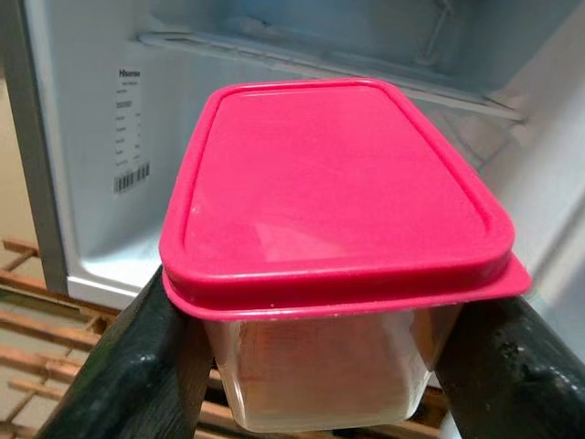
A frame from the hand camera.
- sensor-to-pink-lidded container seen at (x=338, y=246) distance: 6.2 cm
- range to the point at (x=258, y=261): 6.0 cm
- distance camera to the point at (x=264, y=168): 8.1 cm
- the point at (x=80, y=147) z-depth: 29.2 cm
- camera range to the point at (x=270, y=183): 7.7 cm
